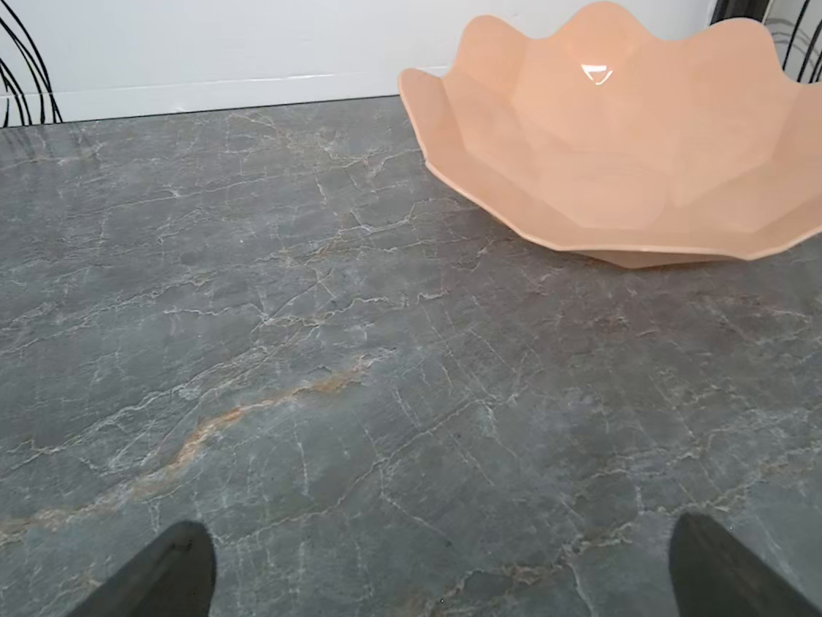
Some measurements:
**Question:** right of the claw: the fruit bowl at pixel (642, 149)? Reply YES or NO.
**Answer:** YES.

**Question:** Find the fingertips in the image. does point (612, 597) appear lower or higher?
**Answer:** Lower.

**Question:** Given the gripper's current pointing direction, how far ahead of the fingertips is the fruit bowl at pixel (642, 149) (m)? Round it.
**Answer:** Roughly 0.27 metres.

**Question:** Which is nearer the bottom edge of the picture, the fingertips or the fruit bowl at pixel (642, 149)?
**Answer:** The fingertips.

